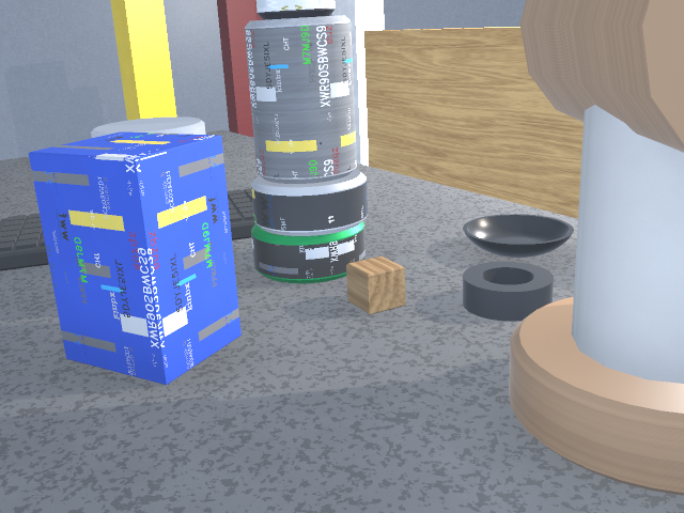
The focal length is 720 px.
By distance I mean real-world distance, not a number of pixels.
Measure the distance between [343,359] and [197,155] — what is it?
13.6 centimetres

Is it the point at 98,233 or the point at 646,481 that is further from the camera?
the point at 98,233

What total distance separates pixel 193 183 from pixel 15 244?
0.293 meters

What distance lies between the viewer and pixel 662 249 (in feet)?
0.904

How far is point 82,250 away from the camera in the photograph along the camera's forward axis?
37.7 cm

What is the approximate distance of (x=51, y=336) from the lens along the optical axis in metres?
0.446

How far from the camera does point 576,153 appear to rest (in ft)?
3.344

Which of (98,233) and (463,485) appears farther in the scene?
(98,233)

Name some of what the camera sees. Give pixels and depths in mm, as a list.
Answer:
- block [376, 284]: 451 mm
- can [310, 205]: 493 mm
- bowl [517, 233]: 586 mm

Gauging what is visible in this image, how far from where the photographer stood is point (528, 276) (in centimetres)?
46.4

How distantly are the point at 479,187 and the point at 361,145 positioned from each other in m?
0.792

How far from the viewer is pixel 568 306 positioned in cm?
36.7

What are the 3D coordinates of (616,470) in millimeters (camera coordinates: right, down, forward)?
(106, 83, 283)

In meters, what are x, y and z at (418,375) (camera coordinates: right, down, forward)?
(0.040, 0.062, 0.378)

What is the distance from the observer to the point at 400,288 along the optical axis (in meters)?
0.461

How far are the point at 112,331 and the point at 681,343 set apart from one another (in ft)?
0.901

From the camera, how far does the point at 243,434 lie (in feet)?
1.085
